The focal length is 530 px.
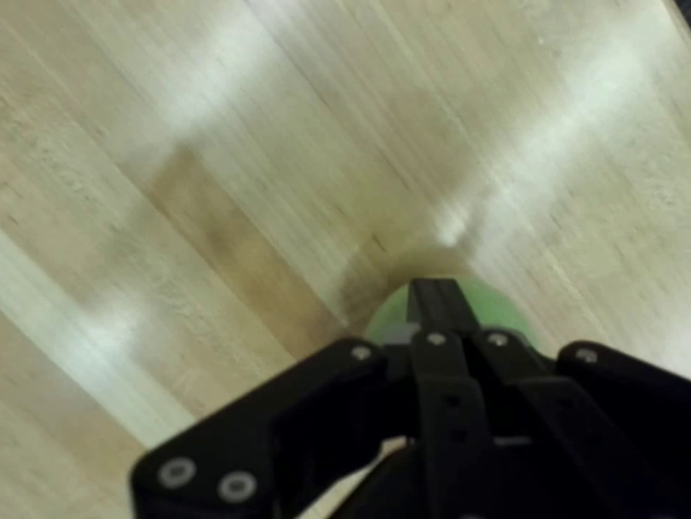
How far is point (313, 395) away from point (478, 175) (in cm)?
13.9

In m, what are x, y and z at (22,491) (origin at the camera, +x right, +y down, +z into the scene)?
(-0.145, 0.104, 0.237)

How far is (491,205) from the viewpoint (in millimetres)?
215

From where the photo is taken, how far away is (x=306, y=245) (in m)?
0.215

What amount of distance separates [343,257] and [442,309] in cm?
8.0

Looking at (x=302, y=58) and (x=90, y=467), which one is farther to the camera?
(x=90, y=467)

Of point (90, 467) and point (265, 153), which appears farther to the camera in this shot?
point (90, 467)

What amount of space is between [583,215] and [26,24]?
0.738 feet

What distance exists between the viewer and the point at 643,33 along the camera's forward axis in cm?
20.2

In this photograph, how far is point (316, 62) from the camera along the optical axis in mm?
198

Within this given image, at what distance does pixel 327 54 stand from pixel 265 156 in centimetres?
4.5

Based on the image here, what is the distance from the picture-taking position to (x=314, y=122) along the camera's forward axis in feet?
0.667

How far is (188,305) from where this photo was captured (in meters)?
0.219

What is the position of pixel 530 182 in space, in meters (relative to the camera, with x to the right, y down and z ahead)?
(0.075, -0.031, 0.214)

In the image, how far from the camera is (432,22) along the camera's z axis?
0.645 feet

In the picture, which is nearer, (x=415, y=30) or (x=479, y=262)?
(x=415, y=30)

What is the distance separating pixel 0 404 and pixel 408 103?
0.212 meters

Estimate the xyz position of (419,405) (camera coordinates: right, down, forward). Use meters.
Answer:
(0.013, 0.026, 0.095)

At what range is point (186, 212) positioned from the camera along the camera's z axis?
20.9 centimetres

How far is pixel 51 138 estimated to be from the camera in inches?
7.86

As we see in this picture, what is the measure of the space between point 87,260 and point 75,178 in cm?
3.3
